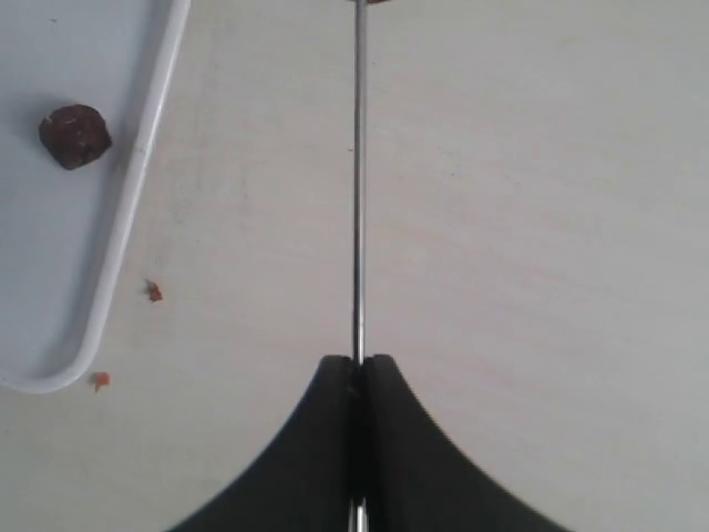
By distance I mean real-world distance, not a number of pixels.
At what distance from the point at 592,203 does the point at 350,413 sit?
6.03 inches

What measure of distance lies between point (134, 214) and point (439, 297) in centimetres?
13.1

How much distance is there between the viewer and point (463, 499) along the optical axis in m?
0.07

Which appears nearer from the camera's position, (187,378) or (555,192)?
(555,192)

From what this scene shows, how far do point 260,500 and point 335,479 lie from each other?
0.01m

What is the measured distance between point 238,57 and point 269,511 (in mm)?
196

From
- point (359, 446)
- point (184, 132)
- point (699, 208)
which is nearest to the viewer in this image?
point (359, 446)

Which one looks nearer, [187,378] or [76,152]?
[76,152]

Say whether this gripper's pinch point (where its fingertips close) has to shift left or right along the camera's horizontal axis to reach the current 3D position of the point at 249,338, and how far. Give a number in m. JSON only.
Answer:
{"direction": "left", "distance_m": 0.046}

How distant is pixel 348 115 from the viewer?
21.9 cm

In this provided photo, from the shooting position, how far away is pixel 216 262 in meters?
0.23

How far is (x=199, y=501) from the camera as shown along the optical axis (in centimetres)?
24.4

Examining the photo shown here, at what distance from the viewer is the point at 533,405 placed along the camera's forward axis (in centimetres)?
22.1

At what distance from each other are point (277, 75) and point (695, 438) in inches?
8.58

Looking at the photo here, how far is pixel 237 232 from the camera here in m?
0.23

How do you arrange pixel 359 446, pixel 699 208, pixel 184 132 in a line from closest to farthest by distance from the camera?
pixel 359 446
pixel 699 208
pixel 184 132

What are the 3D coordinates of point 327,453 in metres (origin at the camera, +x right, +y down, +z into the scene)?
(-0.004, 0.030, 0.078)

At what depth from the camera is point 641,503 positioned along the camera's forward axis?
220mm

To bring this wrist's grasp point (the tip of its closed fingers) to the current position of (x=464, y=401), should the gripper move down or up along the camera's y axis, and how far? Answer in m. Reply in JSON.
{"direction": "down", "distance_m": 0.031}

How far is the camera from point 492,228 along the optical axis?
0.22 meters

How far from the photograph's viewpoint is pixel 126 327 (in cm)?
24.1

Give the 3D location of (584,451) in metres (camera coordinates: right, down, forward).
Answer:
(0.093, 0.083, 0.220)

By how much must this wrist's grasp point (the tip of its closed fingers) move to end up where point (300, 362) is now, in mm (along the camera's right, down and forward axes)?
(-24, 17, 112)

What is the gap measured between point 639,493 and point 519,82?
0.554ft

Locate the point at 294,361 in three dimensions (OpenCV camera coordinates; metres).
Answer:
(-0.025, 0.050, 0.232)

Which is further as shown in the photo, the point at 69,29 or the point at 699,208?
the point at 69,29

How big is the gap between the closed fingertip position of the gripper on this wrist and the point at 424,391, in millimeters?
113
